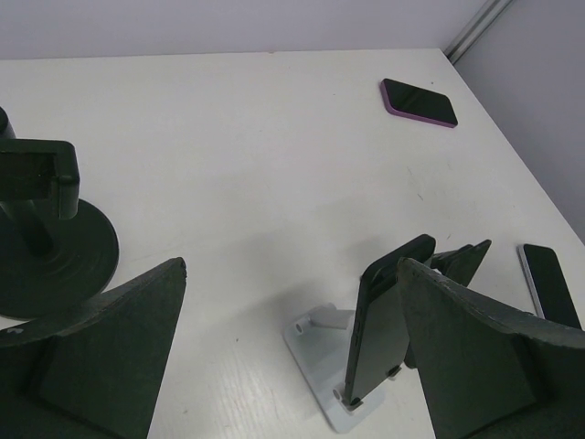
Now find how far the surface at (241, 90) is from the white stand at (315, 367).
The distance from the white stand at (315, 367) to the surface at (241, 90) is 35.5 centimetres.
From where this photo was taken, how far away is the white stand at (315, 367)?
The white stand at (315, 367) lies at roughly 34.4 centimetres from the camera.
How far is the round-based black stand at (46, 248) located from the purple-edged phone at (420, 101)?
Straight-line distance, the round-based black stand at (46, 248) to the purple-edged phone at (420, 101): 56.7 centimetres.
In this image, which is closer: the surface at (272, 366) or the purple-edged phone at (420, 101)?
Of the surface at (272, 366) and the purple-edged phone at (420, 101), the camera is closer to the surface at (272, 366).
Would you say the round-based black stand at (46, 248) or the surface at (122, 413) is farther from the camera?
Of the two, the round-based black stand at (46, 248) and the surface at (122, 413), the farther is the round-based black stand at (46, 248).
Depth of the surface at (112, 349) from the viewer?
The surface at (112, 349) is at a depth of 9.1 centimetres.
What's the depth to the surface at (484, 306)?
As far as I can tell, the surface at (484, 306) is 9.1 centimetres from the camera.
